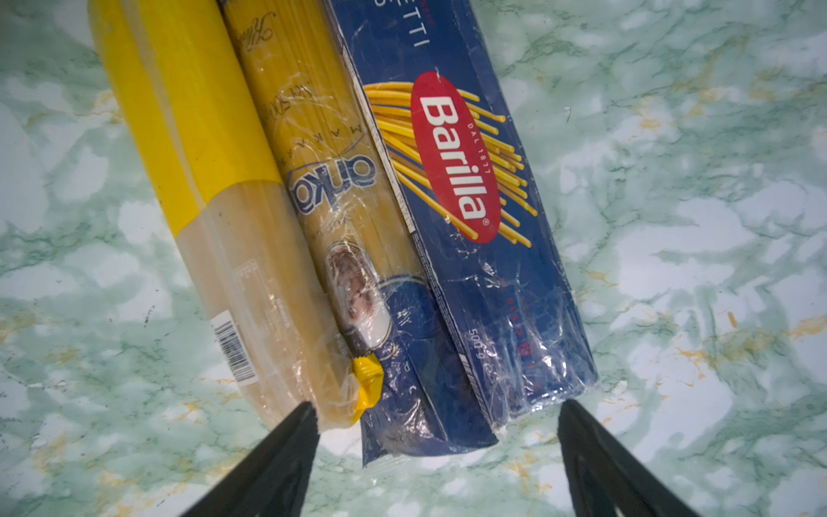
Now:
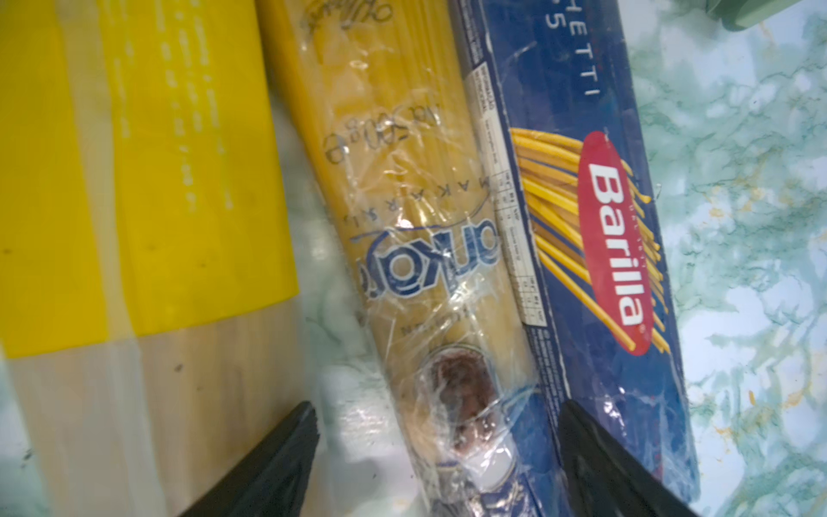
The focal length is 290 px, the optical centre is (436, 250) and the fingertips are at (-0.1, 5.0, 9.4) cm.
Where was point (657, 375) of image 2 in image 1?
[508, 261]
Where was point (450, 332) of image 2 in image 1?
[335, 234]
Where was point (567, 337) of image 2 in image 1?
[425, 234]
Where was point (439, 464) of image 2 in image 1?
[345, 329]
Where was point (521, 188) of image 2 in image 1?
[377, 127]
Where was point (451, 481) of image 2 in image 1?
[353, 341]
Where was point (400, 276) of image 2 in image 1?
[302, 200]
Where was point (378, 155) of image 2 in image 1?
[278, 122]
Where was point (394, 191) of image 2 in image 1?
[289, 144]
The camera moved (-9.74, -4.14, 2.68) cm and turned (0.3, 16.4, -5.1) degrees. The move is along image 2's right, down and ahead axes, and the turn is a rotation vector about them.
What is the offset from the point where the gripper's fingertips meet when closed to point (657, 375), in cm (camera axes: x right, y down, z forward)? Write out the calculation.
Same point in image 1: (508, 261)
Lens distortion: small
Corrected for the turn = (508, 261) rotated by (-0.3, -16.4, 5.1) degrees = (422, 265)
Parallax in x = 422 - 657 = -235 px
Pixels from centre = 422 - 436 = -14 px
Depth = (focal length * move right - pixels from centre * move ahead) / parallax = (290 * (-9.74) - (-14) * 2.68) / (-235) = (-2824.6 - (-37.52)) / (-235) = -2787.08 / (-235) = 11.9 cm
Right of the camera: about 9.1 cm
Down from the camera: about 4.8 cm
Offset = (right, down, depth) - fingertips = (9.1, 4.8, 11.9) - (-0.1, 5.0, 9.4) = (9.2, -0.2, 2.5) cm
Between the fingers? no
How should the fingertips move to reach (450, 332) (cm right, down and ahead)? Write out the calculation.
Same point in image 1: (335, 234)
Lens distortion: small
Corrected for the turn = (335, 234) rotated by (-0.3, -16.4, 5.1) degrees = (231, 219)
Parallax in x = 231 - 450 = -219 px
Pixels from centre = 231 - 436 = -205 px
Depth = (focal length * move right - pixels from centre * move ahead) / parallax = (290 * (-9.74) - (-205) * 2.68) / (-219) = (-2824.6 - (-549.4)) / (-219) = -2275.2 / (-219) = 10.4 cm
Right of the camera = (x - centre x) * depth / focal length = (450 - 436) * 10.4 / 290 = 0.5 cm
Down from the camera = (y - centre y) * depth / focal length = (332 - 250) * 10.4 / 290 = 2.9 cm
Offset = (right, down, depth) - fingertips = (0.5, 2.9, 10.4) - (-0.1, 5.0, 9.4) = (0.6, -2.1, 1.0) cm
Between the fingers? no
